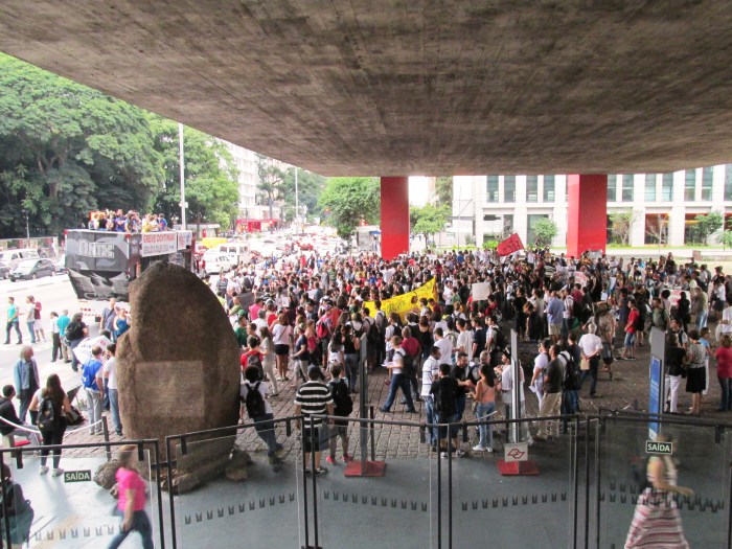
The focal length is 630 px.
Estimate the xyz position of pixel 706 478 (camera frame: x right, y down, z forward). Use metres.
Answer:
(3.24, 1.94, 6.00)

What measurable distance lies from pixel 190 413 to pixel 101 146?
48325 millimetres

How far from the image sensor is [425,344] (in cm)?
1416

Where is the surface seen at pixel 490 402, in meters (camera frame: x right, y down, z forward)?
(1.89, 1.93, 9.55)

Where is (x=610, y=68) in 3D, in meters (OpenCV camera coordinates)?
(5.01, -4.22, 12.94)

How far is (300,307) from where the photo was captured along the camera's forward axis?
16188 millimetres

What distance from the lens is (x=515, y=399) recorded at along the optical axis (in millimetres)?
9492

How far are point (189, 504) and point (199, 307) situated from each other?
2.85m

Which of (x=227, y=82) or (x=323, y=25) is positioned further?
(x=227, y=82)

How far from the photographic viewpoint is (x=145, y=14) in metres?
9.59

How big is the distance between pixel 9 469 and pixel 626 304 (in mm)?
16323

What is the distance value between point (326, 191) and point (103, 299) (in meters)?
36.0

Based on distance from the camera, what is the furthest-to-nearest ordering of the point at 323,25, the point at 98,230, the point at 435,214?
the point at 435,214
the point at 98,230
the point at 323,25

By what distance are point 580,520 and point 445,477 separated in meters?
1.51

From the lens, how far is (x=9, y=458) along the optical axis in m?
5.84

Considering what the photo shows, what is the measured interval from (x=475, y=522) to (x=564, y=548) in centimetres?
95

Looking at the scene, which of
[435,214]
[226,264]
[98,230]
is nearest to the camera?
[98,230]

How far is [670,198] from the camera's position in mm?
67188

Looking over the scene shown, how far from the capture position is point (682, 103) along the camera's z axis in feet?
55.0

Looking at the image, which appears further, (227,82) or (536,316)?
(536,316)

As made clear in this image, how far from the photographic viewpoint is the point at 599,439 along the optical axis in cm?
638

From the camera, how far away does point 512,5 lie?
9.16 m

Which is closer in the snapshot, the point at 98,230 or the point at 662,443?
the point at 662,443
